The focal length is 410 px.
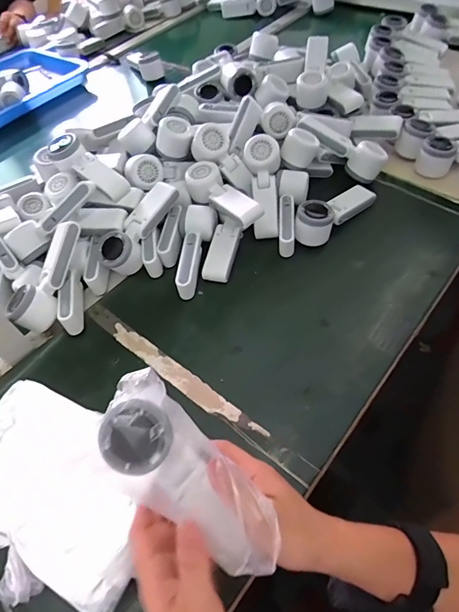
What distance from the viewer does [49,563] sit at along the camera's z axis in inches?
15.24

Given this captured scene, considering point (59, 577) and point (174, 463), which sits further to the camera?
point (59, 577)

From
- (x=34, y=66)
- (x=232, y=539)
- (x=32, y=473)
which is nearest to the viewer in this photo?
(x=232, y=539)

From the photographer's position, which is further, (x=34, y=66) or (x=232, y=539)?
(x=34, y=66)

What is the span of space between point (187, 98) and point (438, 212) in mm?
512

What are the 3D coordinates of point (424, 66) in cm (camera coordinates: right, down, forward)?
(44.0, -54.3, 91.3)

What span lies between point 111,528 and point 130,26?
55.70 inches

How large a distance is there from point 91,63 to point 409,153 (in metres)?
0.945

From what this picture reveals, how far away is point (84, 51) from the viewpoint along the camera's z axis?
1.183m

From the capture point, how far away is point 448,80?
2.797 ft

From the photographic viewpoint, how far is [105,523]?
408 millimetres

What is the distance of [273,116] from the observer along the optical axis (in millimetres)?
727

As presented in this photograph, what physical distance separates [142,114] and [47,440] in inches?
23.69

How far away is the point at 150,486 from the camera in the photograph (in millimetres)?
333

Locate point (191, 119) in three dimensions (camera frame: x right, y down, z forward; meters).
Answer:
(-0.074, -0.359, 0.779)

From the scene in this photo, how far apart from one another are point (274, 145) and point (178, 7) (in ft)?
3.245

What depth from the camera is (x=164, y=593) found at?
0.975 ft

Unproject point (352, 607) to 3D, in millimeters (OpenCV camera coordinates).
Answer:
(112, 274, 372)

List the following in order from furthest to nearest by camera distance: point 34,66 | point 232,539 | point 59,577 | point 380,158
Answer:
point 34,66 > point 380,158 > point 59,577 > point 232,539

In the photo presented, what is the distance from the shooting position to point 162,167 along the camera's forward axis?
0.699 metres

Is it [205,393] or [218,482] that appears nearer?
[218,482]

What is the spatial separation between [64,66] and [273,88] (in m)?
0.715

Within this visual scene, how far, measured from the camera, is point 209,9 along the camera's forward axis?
1.290 meters
